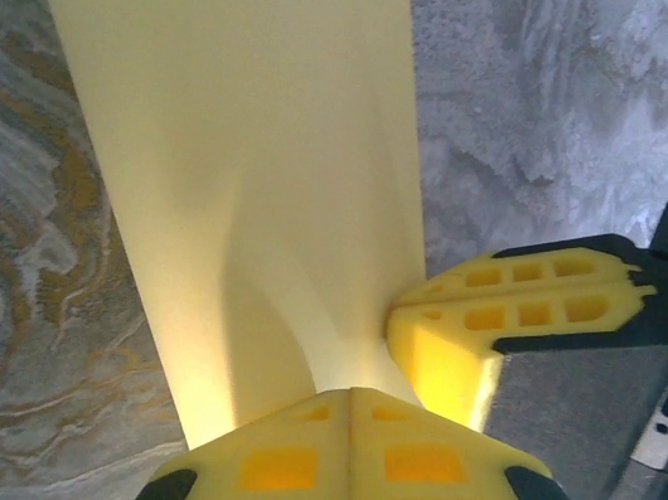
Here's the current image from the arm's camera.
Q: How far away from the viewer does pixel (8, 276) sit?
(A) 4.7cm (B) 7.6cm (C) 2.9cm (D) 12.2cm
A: (B) 7.6cm
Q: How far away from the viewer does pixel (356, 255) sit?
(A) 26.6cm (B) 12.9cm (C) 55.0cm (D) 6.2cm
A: (B) 12.9cm
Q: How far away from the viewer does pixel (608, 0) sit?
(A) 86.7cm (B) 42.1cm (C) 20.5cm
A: (C) 20.5cm
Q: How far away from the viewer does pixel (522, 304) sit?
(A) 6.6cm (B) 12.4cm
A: (B) 12.4cm
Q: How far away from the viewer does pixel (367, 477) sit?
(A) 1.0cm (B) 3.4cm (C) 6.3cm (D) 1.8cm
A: (C) 6.3cm
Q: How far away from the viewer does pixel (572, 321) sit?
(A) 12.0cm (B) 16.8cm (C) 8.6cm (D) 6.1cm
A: (A) 12.0cm
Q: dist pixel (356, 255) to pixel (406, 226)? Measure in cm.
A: 2.1cm
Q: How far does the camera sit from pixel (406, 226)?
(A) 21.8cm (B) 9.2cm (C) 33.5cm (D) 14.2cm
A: (D) 14.2cm
